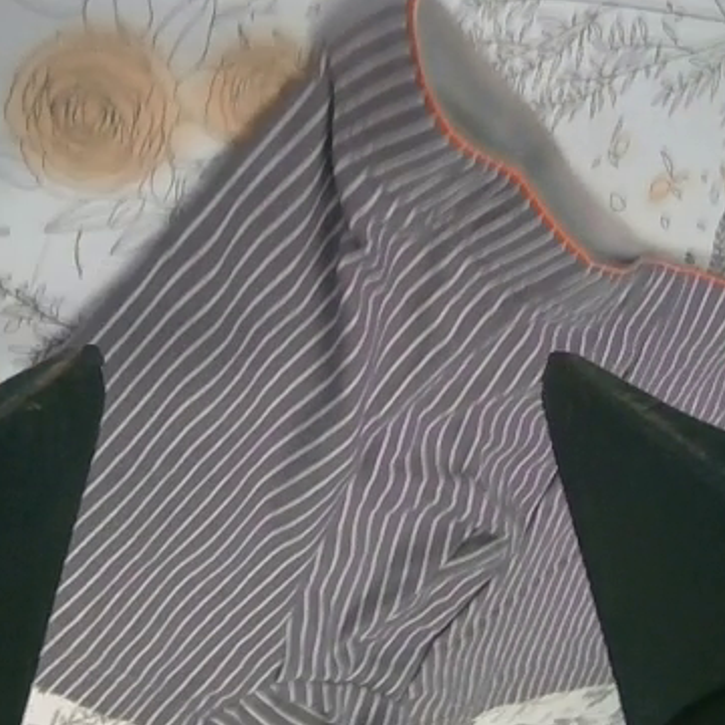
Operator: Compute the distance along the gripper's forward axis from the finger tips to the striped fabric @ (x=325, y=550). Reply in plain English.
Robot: The approach-axis offset between the TCP and the striped fabric @ (x=325, y=550) is 0.9 inches.
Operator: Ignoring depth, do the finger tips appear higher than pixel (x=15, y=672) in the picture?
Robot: Yes.
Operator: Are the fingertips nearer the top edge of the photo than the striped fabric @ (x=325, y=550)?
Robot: Yes.
